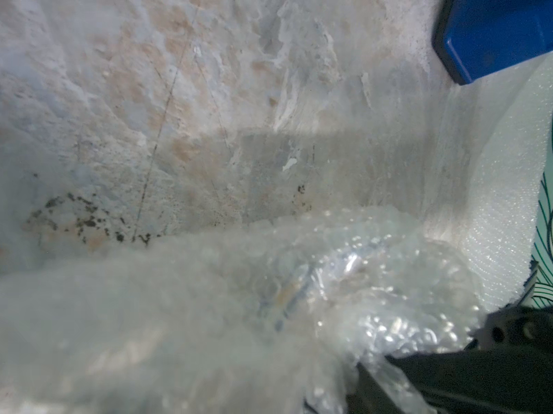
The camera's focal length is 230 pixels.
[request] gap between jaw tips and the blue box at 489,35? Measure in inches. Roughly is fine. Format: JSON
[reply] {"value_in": 10}
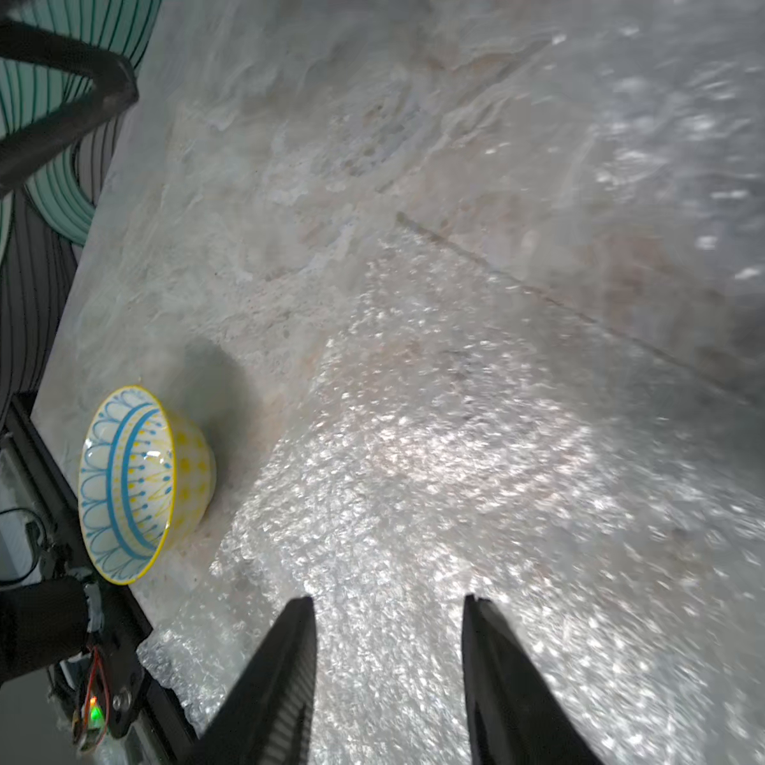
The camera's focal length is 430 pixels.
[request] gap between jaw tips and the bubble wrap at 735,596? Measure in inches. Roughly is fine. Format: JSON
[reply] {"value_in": 6}
